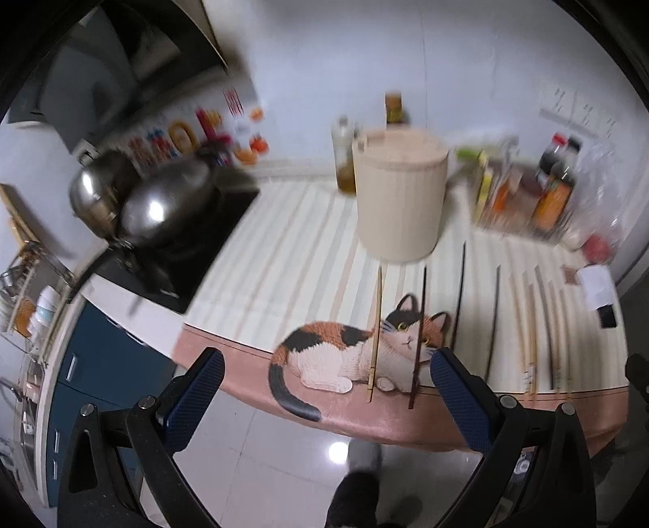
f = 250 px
<question>Next: the dark chopstick at column 421, row 325 or the striped mat at column 283, row 252, which is closer to the camera? Reply in plain English.</question>
<answer>Measured from the camera, the closer of the dark chopstick at column 421, row 325 and the striped mat at column 283, row 252 is the dark chopstick.</answer>
<question>In this picture, how far from the camera is the pale chopstick at column 375, row 333? Reply in plain English.</question>
<answer>Measured from the camera, the pale chopstick at column 375, row 333 is 37.1 centimeters away.</answer>
<question>Which is more close to camera, point column 429, row 461 or point column 159, row 323? Reply in plain English.</question>
<answer>Comparing how far point column 429, row 461 and point column 159, row 323 are from the camera, the nearer is point column 159, row 323.</answer>
<question>Tell me how far into the scene point column 452, row 125 sits, measured from the camera. Reply in plain English.</question>
<answer>Relative to the camera, point column 452, row 125 sits at a depth of 40.9 centimeters.</answer>
